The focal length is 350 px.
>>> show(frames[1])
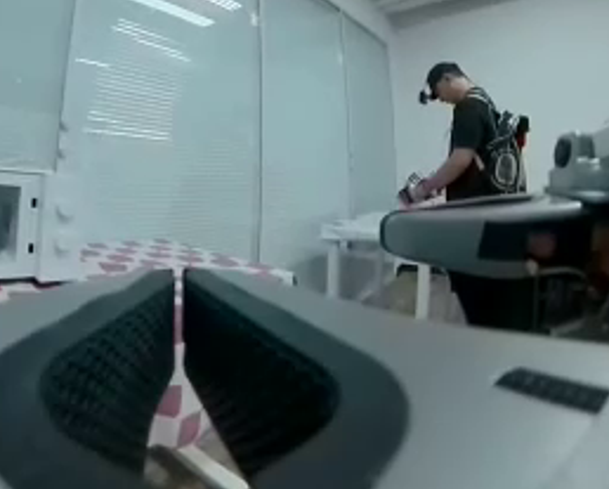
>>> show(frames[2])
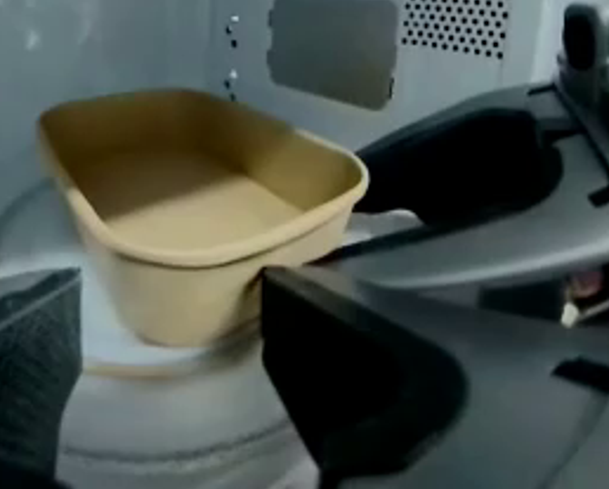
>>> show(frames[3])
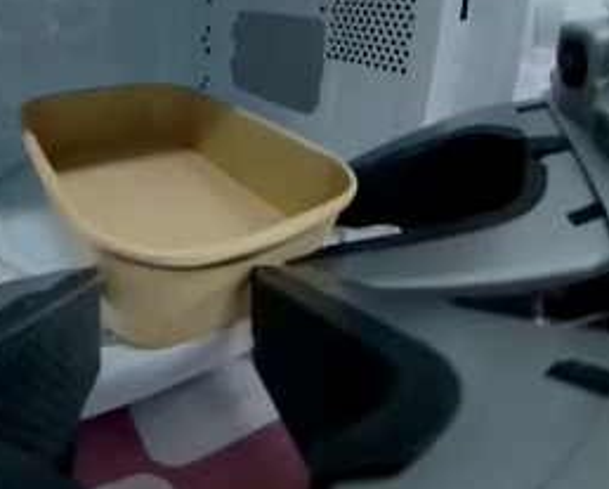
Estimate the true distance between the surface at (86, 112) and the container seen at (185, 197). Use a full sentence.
The actual distance between the surface at (86, 112) and the container seen at (185, 197) is close to 0.07 m.
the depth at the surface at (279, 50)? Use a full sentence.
Relative to the camera, the surface at (279, 50) sits at a depth of 0.25 m.
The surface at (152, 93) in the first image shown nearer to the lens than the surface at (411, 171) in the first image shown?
yes
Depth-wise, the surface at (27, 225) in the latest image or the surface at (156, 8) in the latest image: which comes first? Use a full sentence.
Looking at the surface at (27, 225) in the latest image and the surface at (156, 8) in the latest image, what sits nearer the lens is the surface at (27, 225) in the latest image.
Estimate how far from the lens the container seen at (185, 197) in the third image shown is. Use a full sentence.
Seen from the camera, the container seen at (185, 197) in the third image shown lies at a depth of 0.15 m.
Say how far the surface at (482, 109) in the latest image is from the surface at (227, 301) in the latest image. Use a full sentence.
The surface at (482, 109) in the latest image and the surface at (227, 301) in the latest image are 0.13 m apart.
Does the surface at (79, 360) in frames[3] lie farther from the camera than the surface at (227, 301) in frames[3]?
no
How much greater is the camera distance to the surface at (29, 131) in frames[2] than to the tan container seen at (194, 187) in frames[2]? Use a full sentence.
The additional distance from the camera to the surface at (29, 131) in frames[2], beyond the tan container seen at (194, 187) in frames[2], is 0.05 m.
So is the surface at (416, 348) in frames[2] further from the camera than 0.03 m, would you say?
yes
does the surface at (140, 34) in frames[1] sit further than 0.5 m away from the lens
yes
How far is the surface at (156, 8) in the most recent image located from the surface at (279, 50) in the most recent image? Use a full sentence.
The distance of the surface at (156, 8) in the most recent image from the surface at (279, 50) in the most recent image is about 0.16 m.
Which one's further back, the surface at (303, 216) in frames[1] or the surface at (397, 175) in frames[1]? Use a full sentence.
Given the surface at (303, 216) in frames[1] and the surface at (397, 175) in frames[1], the farther one from the lens is the surface at (397, 175) in frames[1].
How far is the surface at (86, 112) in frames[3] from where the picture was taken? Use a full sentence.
The z-distance from the camera to the surface at (86, 112) in frames[3] is 0.14 m.
